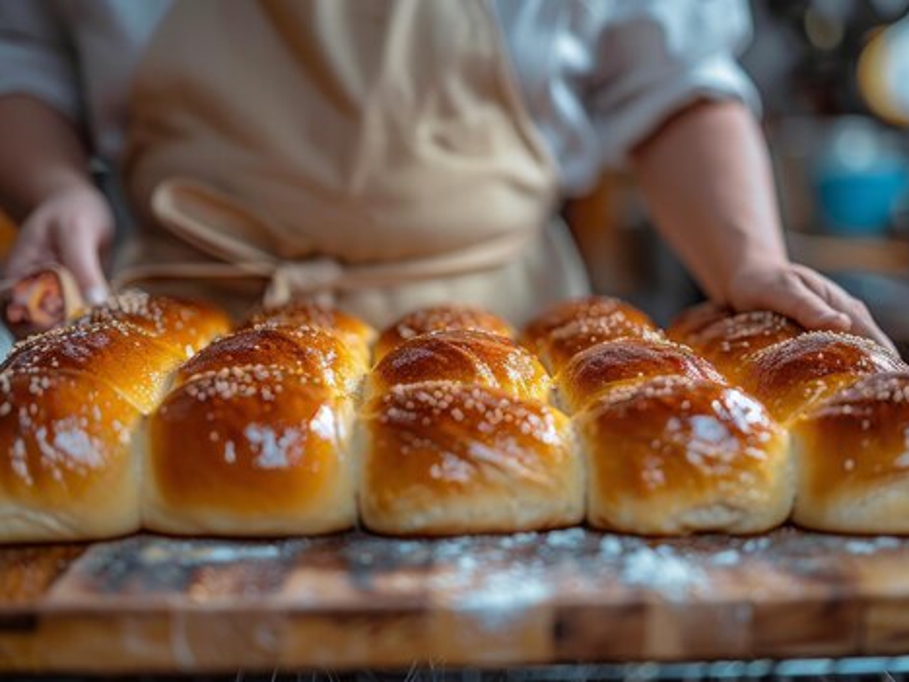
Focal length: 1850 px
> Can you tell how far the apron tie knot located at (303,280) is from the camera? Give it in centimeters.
Roughly 99.7 centimeters
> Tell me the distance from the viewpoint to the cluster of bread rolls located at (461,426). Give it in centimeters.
Roughly 73.3 centimeters
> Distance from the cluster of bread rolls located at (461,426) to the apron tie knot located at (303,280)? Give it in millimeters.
Roughly 286 millimeters
